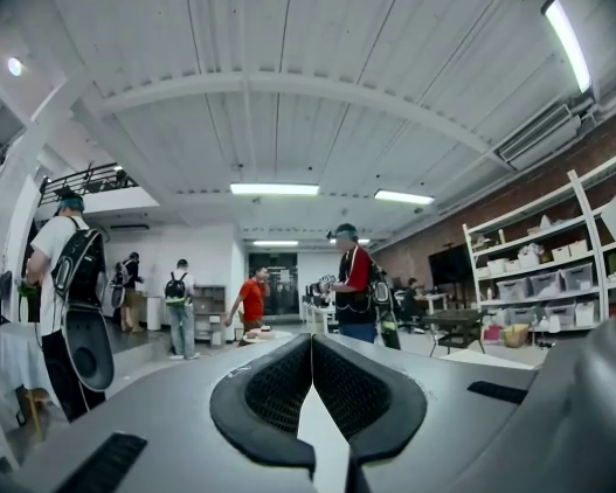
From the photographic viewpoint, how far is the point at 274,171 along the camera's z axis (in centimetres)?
269.6

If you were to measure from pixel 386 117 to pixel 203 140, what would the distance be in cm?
231.7

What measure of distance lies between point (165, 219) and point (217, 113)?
359.6 centimetres

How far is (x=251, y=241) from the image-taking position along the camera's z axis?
5.49 m

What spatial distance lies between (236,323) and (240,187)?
131.55 inches

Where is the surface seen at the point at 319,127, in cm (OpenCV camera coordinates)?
(14.3, -146.7, 194.8)

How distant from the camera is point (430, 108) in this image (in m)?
1.52

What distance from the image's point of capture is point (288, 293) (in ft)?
18.53

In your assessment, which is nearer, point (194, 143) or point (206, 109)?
point (206, 109)

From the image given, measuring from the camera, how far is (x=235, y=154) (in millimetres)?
2263

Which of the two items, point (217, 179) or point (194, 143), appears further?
point (217, 179)

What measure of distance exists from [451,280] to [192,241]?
6.38 m

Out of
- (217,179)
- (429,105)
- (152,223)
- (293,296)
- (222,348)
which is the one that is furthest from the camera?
(293,296)

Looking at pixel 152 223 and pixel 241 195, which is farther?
pixel 152 223

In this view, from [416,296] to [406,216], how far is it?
7.112 feet

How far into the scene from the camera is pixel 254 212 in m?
4.10

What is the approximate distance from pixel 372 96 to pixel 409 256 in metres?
4.86

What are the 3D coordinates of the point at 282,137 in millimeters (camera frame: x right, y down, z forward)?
(-330, -1406, 2055)

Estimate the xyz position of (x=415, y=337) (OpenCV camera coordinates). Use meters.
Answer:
(2.355, 1.985, 3.277)

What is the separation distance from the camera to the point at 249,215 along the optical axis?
13.941ft

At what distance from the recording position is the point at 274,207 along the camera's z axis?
3.96m

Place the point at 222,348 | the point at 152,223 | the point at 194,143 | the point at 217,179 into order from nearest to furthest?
the point at 194,143 < the point at 217,179 < the point at 222,348 < the point at 152,223

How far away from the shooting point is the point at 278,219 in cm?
457.9
